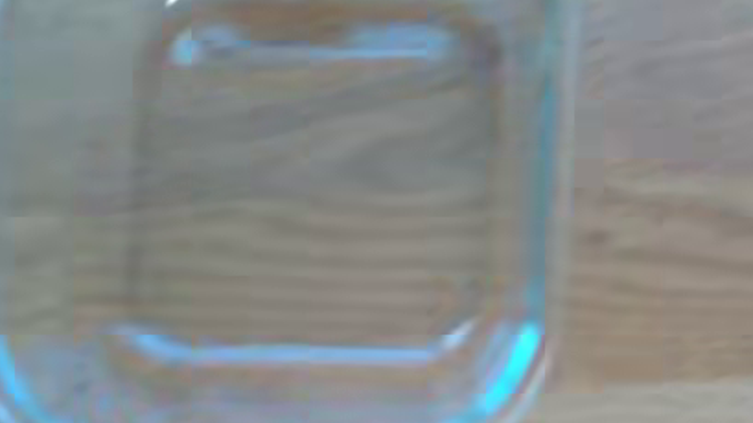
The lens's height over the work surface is 0.284 meters.
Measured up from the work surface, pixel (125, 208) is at 0.000 meters.
